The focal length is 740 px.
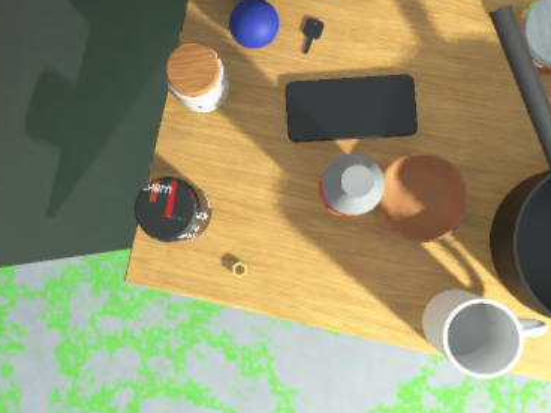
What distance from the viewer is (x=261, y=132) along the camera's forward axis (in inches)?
33.25

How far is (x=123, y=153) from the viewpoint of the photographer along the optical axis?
4.086ft

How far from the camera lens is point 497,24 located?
72.6 cm

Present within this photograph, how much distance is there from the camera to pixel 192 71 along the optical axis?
2.435 feet

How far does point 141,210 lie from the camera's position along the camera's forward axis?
0.707 meters

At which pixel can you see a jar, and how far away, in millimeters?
(196, 77), 742 millimeters

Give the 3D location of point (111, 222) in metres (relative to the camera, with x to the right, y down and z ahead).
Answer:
(-0.284, 0.027, 1.271)

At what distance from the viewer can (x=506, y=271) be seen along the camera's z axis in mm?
788

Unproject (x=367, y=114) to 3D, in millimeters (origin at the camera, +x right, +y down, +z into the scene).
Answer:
(103, -104, 835)

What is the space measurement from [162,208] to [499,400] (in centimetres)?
121.7

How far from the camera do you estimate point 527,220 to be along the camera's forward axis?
834 mm

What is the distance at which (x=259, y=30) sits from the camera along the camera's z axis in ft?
2.610

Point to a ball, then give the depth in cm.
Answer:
(253, 23), 79.2 cm

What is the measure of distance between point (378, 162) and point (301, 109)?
10.4 cm
